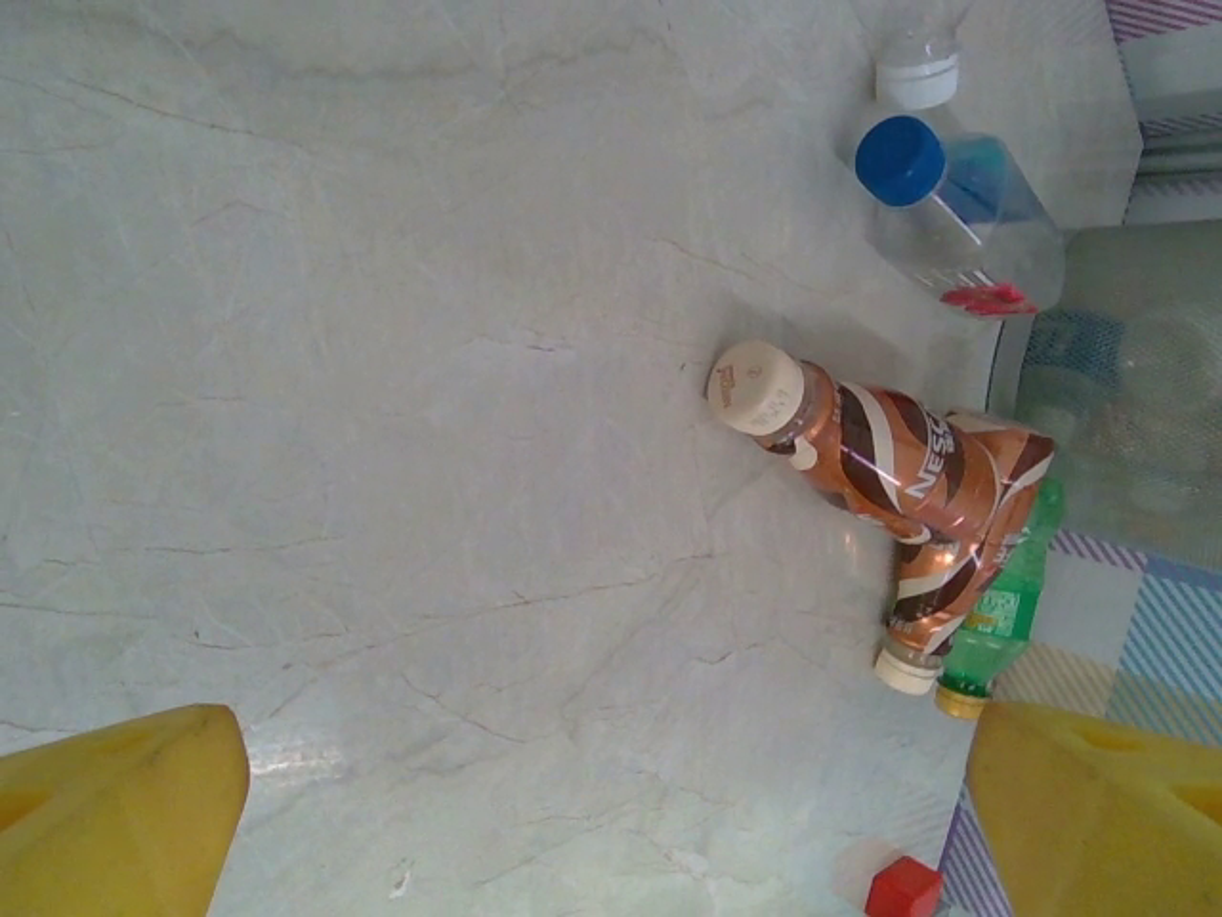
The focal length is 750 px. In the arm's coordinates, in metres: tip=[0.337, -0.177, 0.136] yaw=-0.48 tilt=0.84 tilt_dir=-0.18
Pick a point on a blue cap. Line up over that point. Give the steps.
Blue cap: at (902, 157)
Going straight down, the gripper lands at: (234, 536)
Error right in the picture ≈ 0.245 m
Error up in the picture ≈ 0.102 m
Picture right, in the arm's axes = (cos(yaw), sin(yaw)) = (cos(-0.48), sin(-0.48)) = (0.887, -0.462)
Picture up, in the arm's axes = (-sin(yaw), cos(yaw)) = (0.462, 0.887)
Move = error right × picture right + error up × picture up = 0.245 × (0.887, -0.462) + 0.102 × (0.462, 0.887) = (0.264, -0.023) m
Goal = tip + move = (0.337, -0.177) + (0.264, -0.023) = (0.601, -0.200) m
Length of the move = √(0.264² + (-0.023)²) = 0.265 m
Lined up to begin with (within 0.02 m)? 0.265 ≥ 0.02, so no
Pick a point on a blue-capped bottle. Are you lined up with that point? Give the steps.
Blue-capped bottle: at (965, 228)
Going straight down, the gripper lands at: (234, 536)
Error right in the picture ≈ 0.281 m
Error up in the picture ≈ 0.076 m
Picture right, in the arm's axes = (cos(yaw), sin(yaw)) = (cos(-0.48), sin(-0.48)) = (0.887, -0.462)
Picture up, in the arm's axes = (-sin(yaw), cos(yaw)) = (0.462, 0.887)
Move = error right × picture right + error up × picture up = 0.281 × (0.887, -0.462) + 0.076 × (0.462, 0.887) = (0.284, -0.062) m
Goal = tip + move = (0.337, -0.177) + (0.284, -0.062) = (0.621, -0.239) m
Length of the move = √(0.284² + (-0.062)²) = 0.291 m
Lined up (within 0.02 m)? 0.291 ≥ 0.02, so no
